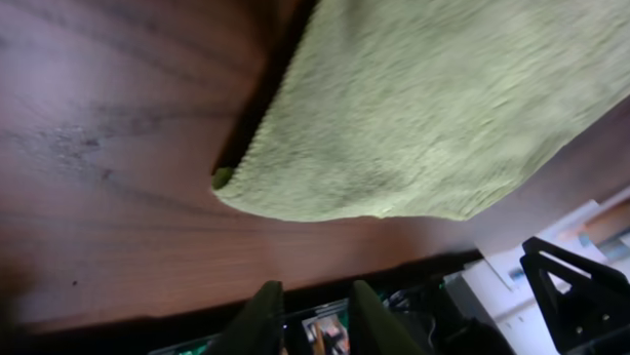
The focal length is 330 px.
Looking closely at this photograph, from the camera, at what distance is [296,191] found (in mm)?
175

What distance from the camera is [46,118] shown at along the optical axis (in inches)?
3.62

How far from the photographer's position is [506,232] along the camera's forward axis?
65.1cm

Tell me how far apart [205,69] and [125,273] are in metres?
0.130

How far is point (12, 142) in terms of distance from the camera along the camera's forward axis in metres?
0.093

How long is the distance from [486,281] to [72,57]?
138.14 inches

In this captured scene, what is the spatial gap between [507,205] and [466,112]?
13.16 inches

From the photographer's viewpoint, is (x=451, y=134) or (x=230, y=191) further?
(x=451, y=134)

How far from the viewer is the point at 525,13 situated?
0.143m

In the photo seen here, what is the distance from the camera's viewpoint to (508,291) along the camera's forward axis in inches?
115.50

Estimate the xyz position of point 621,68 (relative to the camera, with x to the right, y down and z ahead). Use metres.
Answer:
(0.210, -0.075, 0.228)

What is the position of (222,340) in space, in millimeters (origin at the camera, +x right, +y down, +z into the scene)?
(-17, 30, 61)

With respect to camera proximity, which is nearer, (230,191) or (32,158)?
(32,158)

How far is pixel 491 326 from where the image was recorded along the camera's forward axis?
44.2 centimetres

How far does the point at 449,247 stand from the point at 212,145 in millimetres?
474

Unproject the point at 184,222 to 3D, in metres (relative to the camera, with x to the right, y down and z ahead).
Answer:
(-0.063, 0.022, 0.161)

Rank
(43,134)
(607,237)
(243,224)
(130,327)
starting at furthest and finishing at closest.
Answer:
(607,237) → (130,327) → (243,224) → (43,134)

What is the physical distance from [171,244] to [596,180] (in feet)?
2.488

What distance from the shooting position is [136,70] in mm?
92

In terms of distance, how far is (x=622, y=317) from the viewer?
9.55 inches

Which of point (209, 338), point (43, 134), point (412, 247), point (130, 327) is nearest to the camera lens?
point (43, 134)

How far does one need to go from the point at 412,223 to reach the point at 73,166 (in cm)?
28.4

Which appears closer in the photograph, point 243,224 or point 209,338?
point 243,224
